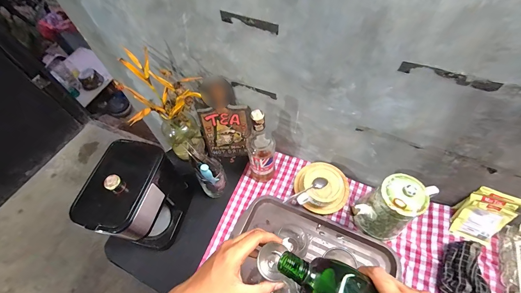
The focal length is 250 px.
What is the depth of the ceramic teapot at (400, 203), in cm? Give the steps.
Opposite edges: (361, 230), (420, 181)
Physical size ≈ 18.7 cm
Size in pixels = √((420 - 361)² + (230 - 181)²) = 77 px
Distance = focal length · physical size / size in pixels = 250 · 18.7 / 77 = 60.7 cm
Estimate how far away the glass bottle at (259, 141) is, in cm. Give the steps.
Opposite edges: (260, 110), (260, 182)
Physical size ≈ 19.3 cm
Size in pixels = 182 - 110 = 72 px
Distance = focal length · physical size / size in pixels = 250 · 19.3 / 72 = 67.0 cm
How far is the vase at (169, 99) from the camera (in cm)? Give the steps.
Opposite edges: (124, 48), (204, 153)
Physical size ≈ 38.2 cm
Size in pixels = √((204 - 124)² + (153 - 48)²) = 132 px
Distance = focal length · physical size / size in pixels = 250 · 38.2 / 132 = 72.3 cm
